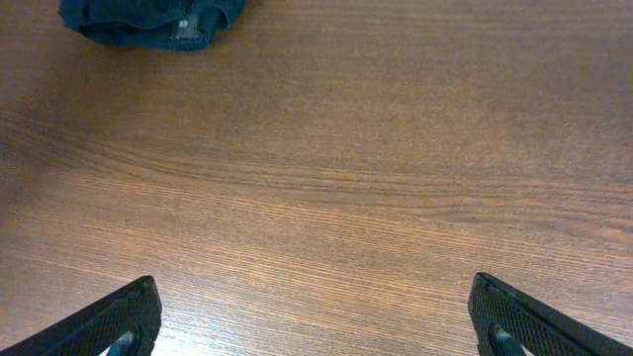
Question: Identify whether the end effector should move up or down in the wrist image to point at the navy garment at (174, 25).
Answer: up

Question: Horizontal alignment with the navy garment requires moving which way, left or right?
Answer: left

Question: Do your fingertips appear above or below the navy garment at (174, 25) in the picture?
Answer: below

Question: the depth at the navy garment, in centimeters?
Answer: about 33.9 cm

